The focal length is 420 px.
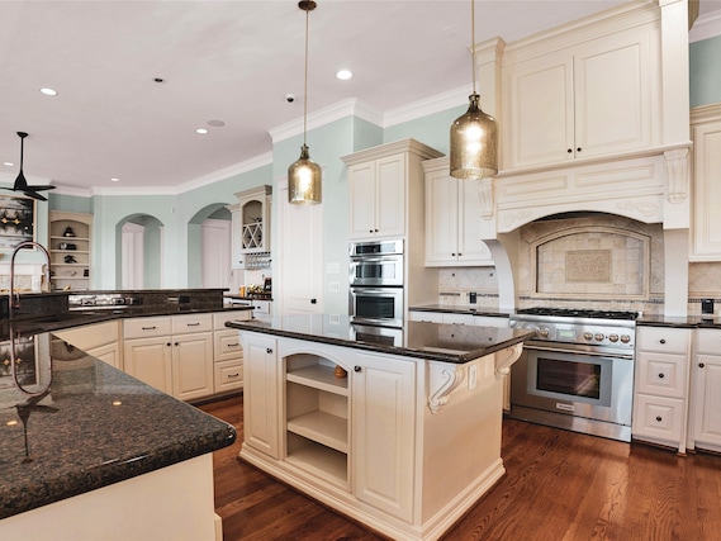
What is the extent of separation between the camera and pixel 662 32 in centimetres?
285

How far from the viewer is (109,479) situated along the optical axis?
0.63 m

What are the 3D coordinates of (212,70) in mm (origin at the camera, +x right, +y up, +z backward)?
(-1322, 1780, -3674)

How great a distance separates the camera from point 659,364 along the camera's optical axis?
9.62 feet

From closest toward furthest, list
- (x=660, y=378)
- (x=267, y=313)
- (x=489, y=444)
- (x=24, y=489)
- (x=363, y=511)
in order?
(x=24, y=489)
(x=363, y=511)
(x=489, y=444)
(x=660, y=378)
(x=267, y=313)

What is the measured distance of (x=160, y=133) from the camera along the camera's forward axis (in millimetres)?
5232

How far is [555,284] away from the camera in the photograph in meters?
3.83

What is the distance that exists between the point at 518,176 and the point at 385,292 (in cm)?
156

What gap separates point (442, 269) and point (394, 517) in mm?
2835

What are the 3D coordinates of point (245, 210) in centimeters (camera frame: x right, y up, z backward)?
(-178, 92, -639)

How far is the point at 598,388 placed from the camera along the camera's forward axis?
10.4 feet

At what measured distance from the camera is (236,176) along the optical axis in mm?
6823

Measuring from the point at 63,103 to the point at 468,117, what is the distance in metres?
4.40

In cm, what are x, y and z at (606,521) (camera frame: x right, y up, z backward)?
(120, -123, -211)

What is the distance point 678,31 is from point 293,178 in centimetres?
265

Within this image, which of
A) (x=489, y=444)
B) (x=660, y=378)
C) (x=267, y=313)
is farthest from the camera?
(x=267, y=313)

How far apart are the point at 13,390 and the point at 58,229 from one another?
865 cm

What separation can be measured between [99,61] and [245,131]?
189 cm

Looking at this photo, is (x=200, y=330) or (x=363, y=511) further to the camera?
(x=200, y=330)

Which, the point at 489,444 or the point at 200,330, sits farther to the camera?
the point at 200,330

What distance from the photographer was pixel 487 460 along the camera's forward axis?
2381 mm

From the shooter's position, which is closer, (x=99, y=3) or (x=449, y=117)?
(x=99, y=3)

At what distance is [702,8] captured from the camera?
3.05 meters
